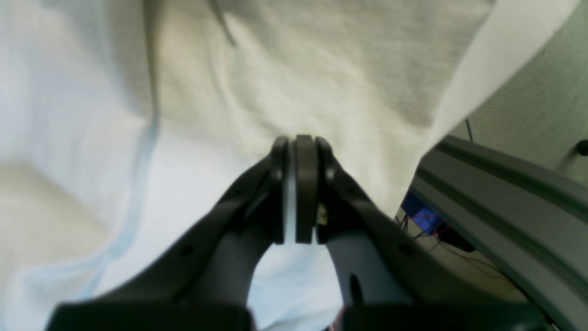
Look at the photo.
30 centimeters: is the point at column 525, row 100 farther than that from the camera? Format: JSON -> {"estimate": true}
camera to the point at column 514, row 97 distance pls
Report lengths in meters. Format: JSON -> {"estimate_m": 0.669}
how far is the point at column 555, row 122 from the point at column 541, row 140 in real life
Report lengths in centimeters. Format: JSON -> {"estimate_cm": 5.9}
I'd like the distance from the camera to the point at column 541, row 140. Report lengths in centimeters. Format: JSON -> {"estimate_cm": 72.4}
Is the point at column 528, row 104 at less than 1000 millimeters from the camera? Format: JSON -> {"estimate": true}
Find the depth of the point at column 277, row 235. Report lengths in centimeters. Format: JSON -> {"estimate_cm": 10.2}
